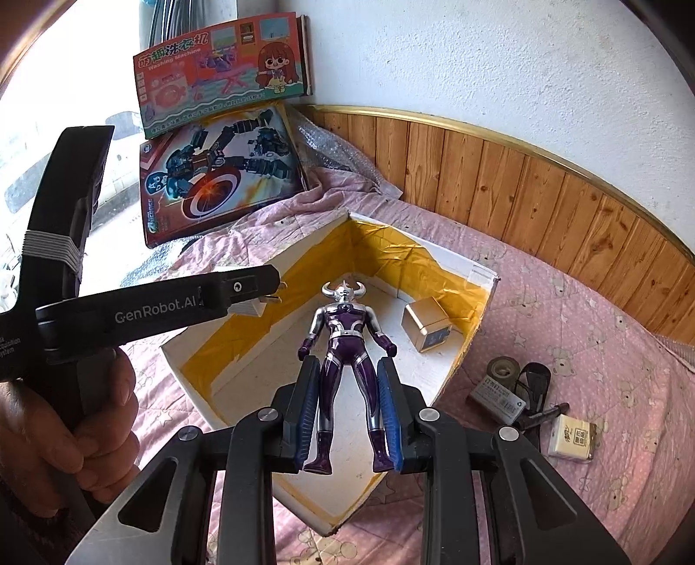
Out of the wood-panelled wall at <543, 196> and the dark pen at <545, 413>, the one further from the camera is the wood-panelled wall.
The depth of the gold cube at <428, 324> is 12.6 inches.
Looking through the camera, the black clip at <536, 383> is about 10.7 inches away.
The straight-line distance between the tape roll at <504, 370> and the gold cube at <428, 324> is 5.0 inches.
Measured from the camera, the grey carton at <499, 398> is 10.5 inches away.
